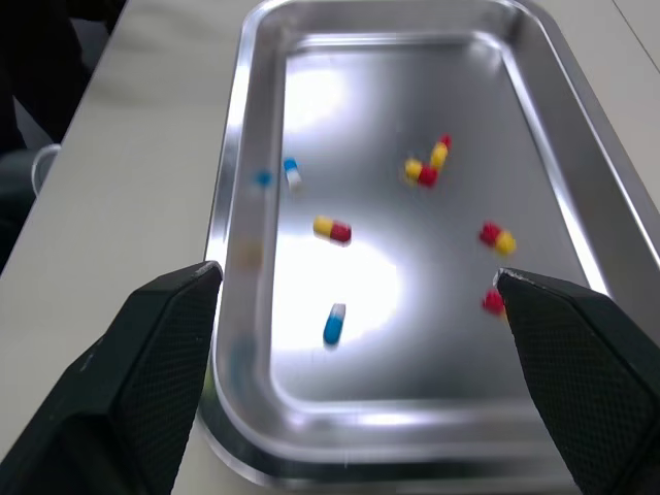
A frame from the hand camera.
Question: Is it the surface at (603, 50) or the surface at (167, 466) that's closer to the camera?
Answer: the surface at (167, 466)

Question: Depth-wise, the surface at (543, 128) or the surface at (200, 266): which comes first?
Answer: the surface at (200, 266)

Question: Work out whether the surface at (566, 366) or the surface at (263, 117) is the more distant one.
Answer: the surface at (263, 117)

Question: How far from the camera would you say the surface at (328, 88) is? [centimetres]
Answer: 26.9cm

